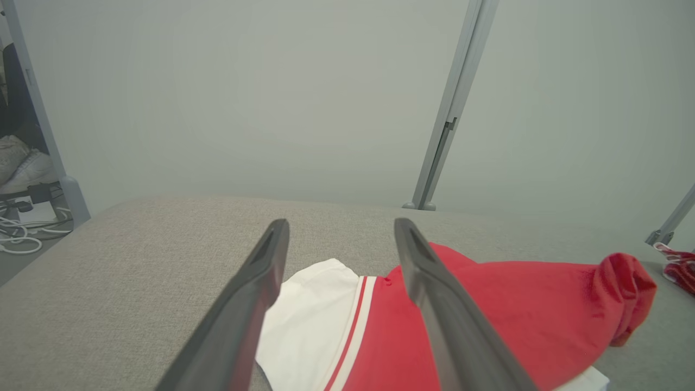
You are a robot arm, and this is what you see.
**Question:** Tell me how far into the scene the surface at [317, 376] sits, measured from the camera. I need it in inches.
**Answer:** 8.1 inches

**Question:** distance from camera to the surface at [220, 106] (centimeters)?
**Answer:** 64.7 centimeters

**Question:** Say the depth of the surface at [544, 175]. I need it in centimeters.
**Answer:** 82.4 centimeters

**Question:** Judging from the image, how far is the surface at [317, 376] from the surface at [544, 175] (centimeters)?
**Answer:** 92.3 centimeters

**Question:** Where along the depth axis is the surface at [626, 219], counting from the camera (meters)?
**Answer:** 0.937 meters

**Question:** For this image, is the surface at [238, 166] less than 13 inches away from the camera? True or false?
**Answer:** false

